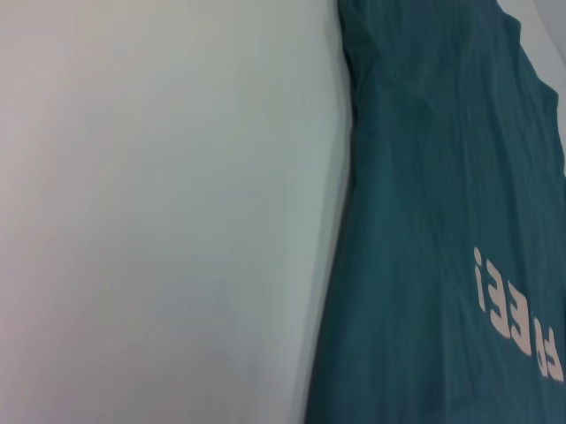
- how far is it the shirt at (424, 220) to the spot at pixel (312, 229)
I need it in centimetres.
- roughly 11.7 centimetres
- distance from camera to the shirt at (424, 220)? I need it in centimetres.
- The shirt at (424, 220) sits about 33.3 centimetres away.
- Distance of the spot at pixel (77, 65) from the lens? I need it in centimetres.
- The camera is 16.8 centimetres from the spot at pixel (77, 65).
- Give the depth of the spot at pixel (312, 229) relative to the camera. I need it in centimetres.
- 24.3 centimetres from the camera.
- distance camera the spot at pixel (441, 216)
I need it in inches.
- Around 14.1 inches.
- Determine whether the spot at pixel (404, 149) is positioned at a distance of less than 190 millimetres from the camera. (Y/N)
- N
